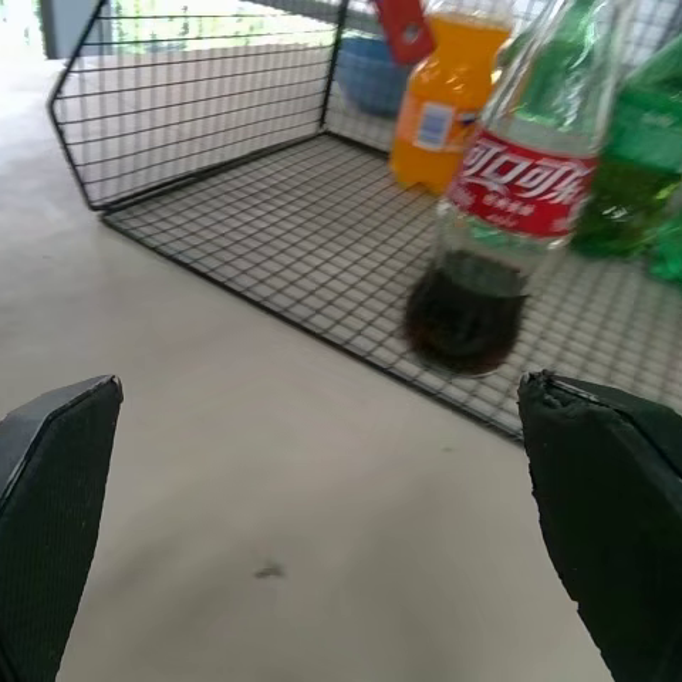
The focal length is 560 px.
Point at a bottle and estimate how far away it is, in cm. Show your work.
Pixel: (517, 191)
Opposite edges: (466, 150), (580, 203)
Size in the image = √((580 - 466)² + (203 - 150)²) = 126 px
Real size ≈ 4.7 cm
Depth = focal length × real size / size in the image = 560 × 4.7 / 126 = 20.9 cm
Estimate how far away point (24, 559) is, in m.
0.064
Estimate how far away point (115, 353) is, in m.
0.251
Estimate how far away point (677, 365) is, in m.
0.293
